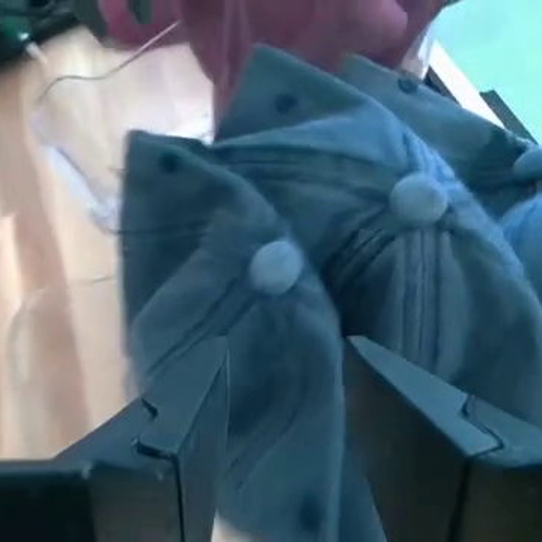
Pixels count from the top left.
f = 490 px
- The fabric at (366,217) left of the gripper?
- No.
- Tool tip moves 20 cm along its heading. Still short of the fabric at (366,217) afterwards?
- No.
